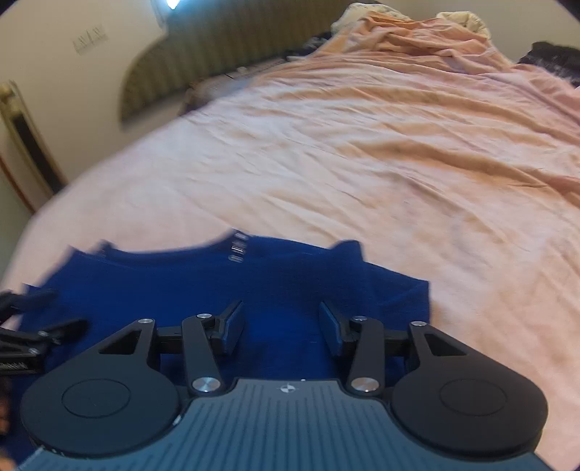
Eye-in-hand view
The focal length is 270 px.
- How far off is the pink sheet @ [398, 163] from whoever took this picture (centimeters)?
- 23.6 centimeters
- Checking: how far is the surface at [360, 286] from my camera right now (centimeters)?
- 13.7 centimeters
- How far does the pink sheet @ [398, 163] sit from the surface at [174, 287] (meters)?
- 0.225 meters
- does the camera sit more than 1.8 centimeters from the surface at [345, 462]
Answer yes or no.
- yes
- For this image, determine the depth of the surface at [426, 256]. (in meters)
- 0.159 meters
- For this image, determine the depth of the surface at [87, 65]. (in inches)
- 32.6 inches
